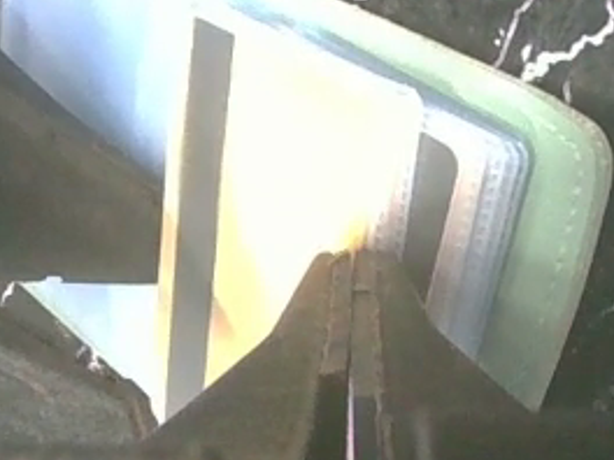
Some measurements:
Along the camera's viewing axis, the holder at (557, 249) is 14.1cm out.
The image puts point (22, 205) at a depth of 20.2cm.
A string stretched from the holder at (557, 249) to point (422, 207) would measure 2.1cm.
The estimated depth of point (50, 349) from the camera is 15.8cm.
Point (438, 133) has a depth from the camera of 14.3cm.
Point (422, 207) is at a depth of 14.9cm.
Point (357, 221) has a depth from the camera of 15.9cm.
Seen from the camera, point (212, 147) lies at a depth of 18.5cm.
